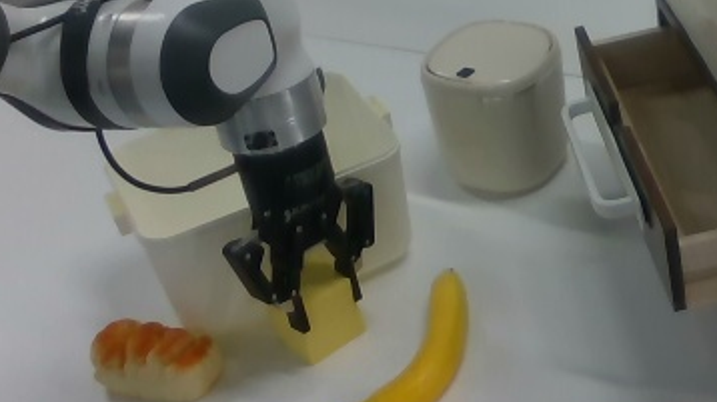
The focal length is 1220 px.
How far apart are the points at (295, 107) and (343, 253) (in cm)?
16.2
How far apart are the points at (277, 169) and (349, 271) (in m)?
0.14
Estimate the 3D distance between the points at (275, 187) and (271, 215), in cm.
3.4
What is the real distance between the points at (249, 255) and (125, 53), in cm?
21.8
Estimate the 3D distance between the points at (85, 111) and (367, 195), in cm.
26.6
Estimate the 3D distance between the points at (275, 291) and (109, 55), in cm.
26.1
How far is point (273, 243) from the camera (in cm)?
100.1
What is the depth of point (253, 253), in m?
0.99
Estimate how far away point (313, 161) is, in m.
0.98
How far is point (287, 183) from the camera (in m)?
0.97
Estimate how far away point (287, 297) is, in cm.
101.9
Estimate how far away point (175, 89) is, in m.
0.83
